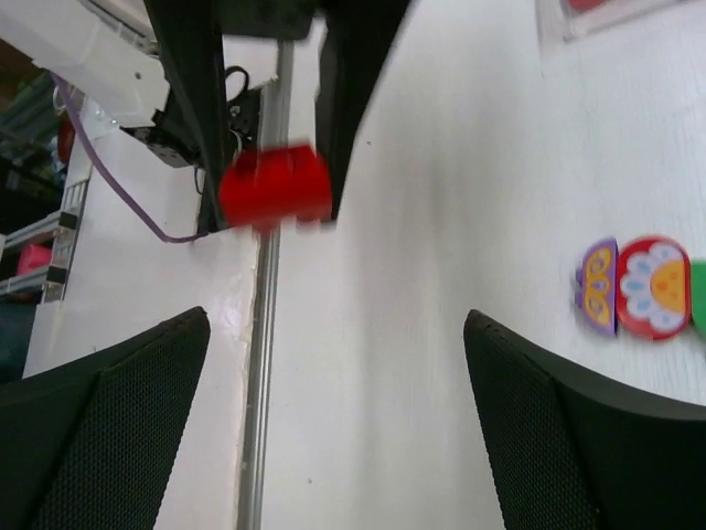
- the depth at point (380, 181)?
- 0.441 m
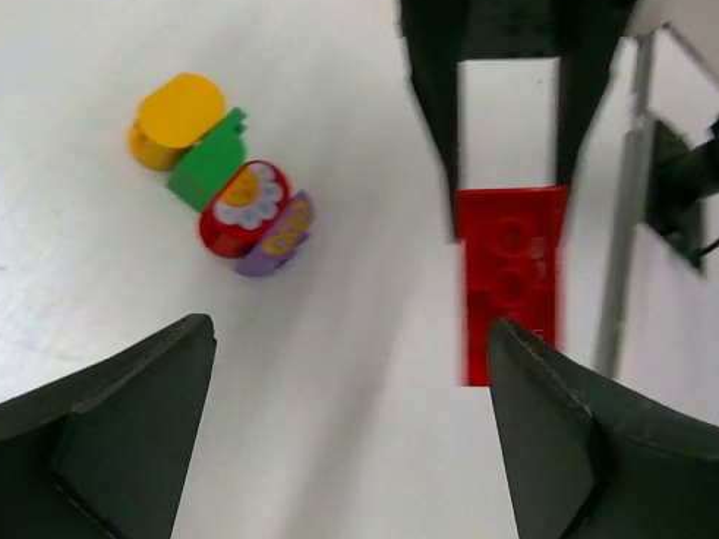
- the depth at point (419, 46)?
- 0.175 m
